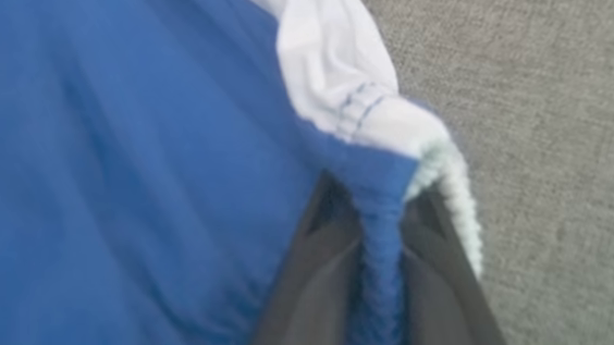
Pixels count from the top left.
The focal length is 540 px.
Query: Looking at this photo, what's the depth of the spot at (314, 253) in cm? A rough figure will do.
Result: 8
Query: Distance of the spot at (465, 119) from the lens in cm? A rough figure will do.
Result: 11
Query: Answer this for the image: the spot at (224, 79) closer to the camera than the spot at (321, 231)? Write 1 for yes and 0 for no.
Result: 0
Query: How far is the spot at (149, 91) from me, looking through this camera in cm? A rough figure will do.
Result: 12
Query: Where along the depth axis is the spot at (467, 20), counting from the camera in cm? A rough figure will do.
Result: 12
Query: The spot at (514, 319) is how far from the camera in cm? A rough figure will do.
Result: 9
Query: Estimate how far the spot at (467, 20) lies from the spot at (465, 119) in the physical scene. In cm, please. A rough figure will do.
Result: 3
